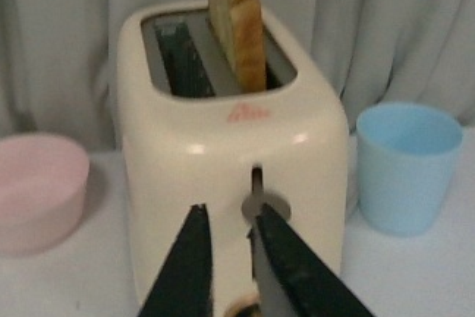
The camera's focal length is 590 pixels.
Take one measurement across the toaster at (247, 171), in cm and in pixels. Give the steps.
Actual size ≈ 12.4 cm
Endpoints: (127, 185), (347, 160)
Apparent size = √((347 − 127)² + (185 − 160)²) = 221 px
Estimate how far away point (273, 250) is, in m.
0.09
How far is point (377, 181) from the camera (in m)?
0.44
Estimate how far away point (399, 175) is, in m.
0.43
